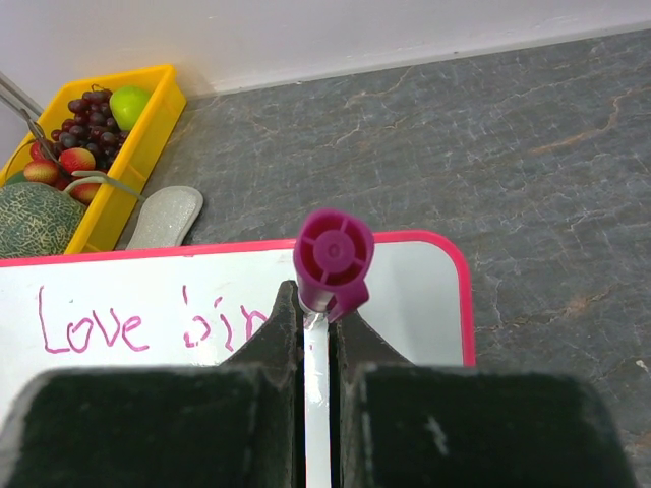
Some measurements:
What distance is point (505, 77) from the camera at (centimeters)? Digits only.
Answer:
46.5
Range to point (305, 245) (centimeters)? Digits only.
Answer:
6.1
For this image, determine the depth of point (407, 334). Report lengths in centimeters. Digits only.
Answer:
19.9
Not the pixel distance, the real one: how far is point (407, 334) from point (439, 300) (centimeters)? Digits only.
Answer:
2.4
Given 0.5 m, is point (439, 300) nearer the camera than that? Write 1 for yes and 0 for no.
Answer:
1
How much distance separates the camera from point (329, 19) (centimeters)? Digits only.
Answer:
52.5
